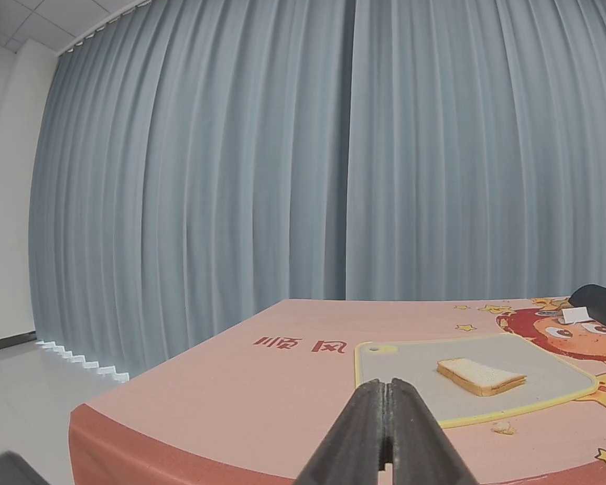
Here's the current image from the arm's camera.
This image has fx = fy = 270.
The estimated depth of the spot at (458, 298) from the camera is 1048 mm.
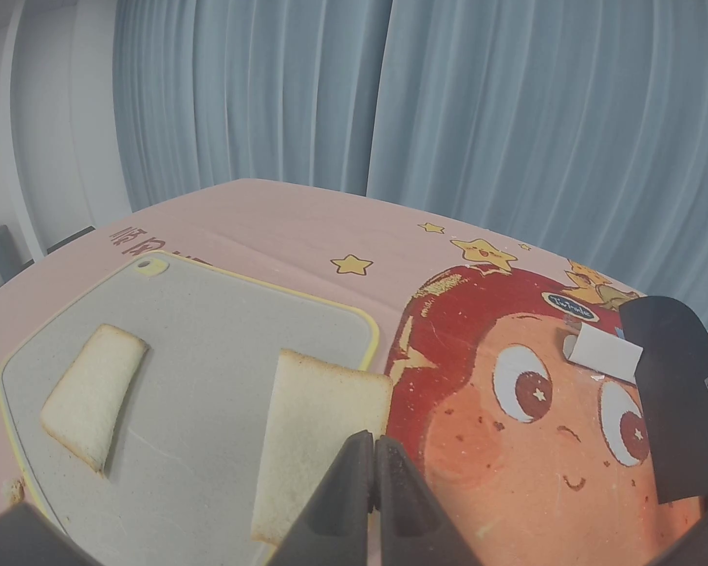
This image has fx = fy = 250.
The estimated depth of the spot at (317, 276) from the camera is 211 mm.
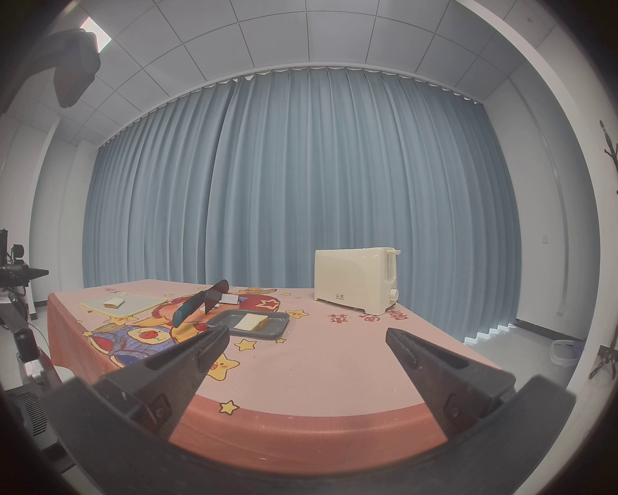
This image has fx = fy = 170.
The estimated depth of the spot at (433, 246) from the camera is 1139 mm.
